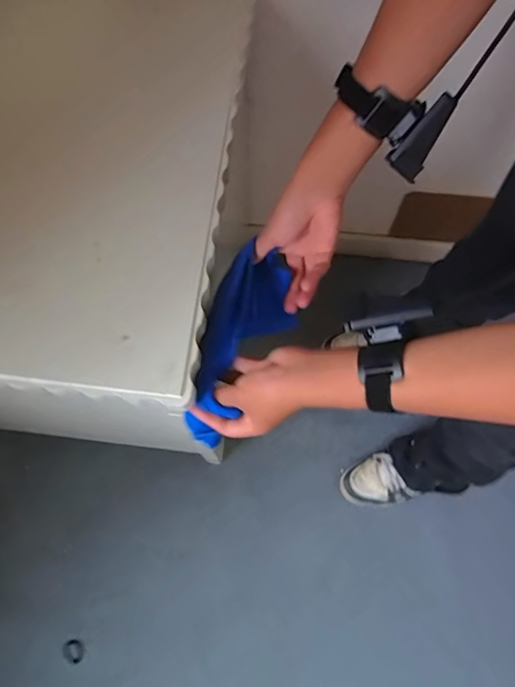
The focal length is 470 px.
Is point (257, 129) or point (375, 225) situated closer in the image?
point (257, 129)

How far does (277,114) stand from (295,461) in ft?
2.52

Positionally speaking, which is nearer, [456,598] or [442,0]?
[442,0]

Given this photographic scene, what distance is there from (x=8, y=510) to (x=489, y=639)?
1.04 metres

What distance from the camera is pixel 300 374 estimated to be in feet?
1.40

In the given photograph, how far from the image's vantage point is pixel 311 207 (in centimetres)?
48.8

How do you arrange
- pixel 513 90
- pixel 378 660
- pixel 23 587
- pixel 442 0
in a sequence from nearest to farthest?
pixel 442 0, pixel 513 90, pixel 378 660, pixel 23 587

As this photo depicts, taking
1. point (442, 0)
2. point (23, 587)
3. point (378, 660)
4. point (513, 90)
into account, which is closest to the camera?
point (442, 0)

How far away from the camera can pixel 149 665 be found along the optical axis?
36.15 inches

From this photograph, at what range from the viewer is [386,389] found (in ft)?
1.26

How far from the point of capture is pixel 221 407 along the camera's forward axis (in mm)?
486

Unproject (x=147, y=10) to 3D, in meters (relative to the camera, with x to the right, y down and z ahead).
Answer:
(-0.202, -0.602, 0.862)

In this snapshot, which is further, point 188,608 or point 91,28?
point 188,608

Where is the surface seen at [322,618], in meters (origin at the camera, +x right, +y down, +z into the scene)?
(0.123, 0.536, 0.922)

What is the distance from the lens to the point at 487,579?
3.051 ft

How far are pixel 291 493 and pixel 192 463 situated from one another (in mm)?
237

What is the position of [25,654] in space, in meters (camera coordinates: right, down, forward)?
(-0.481, 0.646, 0.943)

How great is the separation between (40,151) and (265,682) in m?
1.12

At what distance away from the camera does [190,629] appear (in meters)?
0.95

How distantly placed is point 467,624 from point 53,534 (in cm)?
88.1

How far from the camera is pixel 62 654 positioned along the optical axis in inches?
36.50

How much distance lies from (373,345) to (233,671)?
823mm

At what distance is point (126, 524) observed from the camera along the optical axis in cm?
104.9
